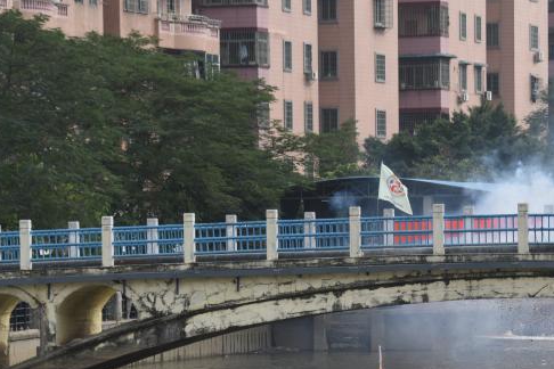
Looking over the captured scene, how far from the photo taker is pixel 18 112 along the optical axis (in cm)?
5869

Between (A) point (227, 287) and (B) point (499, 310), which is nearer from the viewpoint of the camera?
(A) point (227, 287)

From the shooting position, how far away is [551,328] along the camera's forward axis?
74601 mm

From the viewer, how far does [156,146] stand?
208 feet

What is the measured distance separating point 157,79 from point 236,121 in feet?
11.6

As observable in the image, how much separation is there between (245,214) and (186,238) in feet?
71.5

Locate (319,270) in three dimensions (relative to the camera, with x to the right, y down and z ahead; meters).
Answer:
(1.01, 2.04, 41.76)

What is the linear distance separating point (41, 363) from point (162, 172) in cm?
1980

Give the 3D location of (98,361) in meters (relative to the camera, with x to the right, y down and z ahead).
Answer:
(-4.42, 4.40, 43.96)

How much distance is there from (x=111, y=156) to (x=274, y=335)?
1248 cm

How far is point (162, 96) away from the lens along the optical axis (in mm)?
64346

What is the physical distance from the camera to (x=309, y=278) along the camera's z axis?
138ft

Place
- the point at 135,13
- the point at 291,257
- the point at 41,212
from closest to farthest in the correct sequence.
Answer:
the point at 291,257
the point at 41,212
the point at 135,13

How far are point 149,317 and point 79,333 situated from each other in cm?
334

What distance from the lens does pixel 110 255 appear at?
43.3 m

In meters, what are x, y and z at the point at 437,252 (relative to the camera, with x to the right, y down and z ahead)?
(3.75, 1.59, 41.26)

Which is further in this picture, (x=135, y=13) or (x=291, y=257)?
(x=135, y=13)

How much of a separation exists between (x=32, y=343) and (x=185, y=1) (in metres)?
25.0

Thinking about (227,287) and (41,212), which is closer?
(227,287)

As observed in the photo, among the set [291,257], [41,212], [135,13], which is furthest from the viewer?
[135,13]

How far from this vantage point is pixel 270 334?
69075 mm

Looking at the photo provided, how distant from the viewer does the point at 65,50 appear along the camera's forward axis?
59.4m

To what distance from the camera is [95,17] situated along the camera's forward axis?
7352cm
